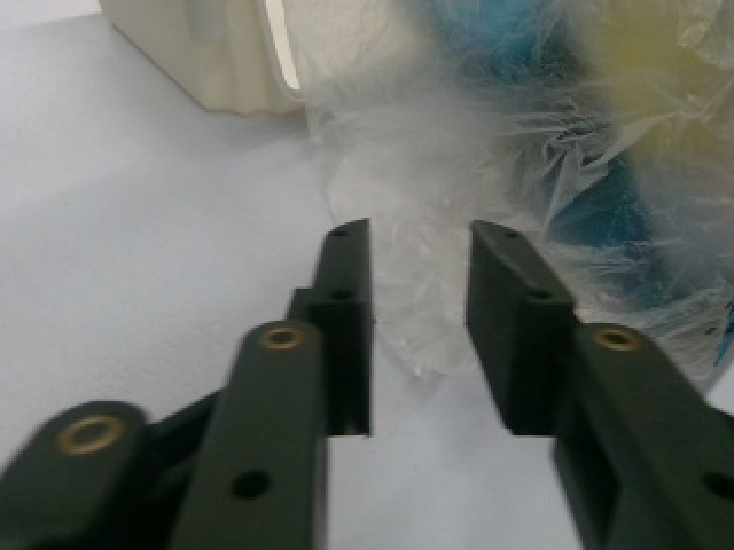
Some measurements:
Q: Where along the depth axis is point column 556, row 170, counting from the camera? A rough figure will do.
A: 16cm
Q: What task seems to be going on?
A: Reaching to grasp a plastic bag
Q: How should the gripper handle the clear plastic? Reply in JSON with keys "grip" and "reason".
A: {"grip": "gentle pinch on a loose fold", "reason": "thin plastic can tear"}
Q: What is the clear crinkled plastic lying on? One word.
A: Surface
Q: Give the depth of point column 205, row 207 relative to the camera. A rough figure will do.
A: 25cm
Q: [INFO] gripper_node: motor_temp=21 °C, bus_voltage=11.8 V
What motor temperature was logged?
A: The logged motor temperature was 21 °C.
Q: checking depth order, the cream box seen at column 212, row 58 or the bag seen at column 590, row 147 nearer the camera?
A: the bag
